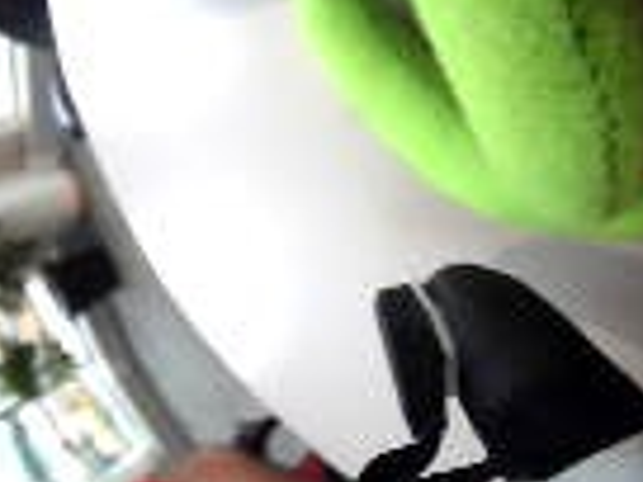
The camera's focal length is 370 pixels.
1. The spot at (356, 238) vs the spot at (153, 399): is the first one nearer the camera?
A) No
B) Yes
B
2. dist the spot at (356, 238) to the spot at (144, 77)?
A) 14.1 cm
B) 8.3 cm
A
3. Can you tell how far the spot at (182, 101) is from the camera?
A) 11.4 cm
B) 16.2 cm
B
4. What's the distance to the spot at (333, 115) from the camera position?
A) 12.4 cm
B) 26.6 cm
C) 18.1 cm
A
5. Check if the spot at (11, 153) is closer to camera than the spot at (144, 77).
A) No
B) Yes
A
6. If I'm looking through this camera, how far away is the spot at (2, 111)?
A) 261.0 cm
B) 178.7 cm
B
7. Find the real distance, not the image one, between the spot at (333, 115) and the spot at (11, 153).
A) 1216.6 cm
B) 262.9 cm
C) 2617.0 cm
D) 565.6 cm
B
